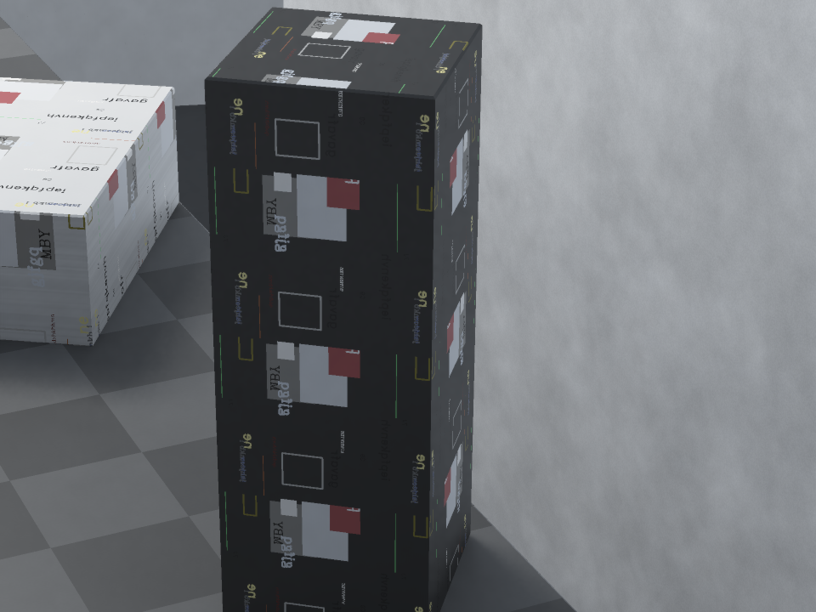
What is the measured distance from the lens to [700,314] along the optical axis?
1.03 metres

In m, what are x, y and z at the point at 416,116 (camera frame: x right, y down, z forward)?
(0.002, -0.057, 0.654)

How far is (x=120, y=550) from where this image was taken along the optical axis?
31.03 inches

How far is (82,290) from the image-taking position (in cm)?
92.4

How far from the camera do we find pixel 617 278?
1.10 m

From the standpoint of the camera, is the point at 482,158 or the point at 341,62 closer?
the point at 341,62

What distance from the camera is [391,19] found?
717 millimetres

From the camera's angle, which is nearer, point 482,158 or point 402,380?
point 402,380

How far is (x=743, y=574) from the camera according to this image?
104.3 centimetres

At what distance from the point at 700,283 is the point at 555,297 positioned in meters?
0.15

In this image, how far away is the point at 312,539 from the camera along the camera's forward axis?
0.73 meters

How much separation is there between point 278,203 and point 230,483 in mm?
105

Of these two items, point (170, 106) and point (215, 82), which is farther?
point (170, 106)

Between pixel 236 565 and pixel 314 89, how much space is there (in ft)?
0.58

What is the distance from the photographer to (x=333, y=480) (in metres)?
0.72

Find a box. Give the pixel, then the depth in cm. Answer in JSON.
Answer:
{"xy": [344, 308], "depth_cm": 68.7}

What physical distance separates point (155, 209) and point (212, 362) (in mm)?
133

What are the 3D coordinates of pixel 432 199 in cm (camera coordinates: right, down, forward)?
(0.7, -3.3, 66.4)
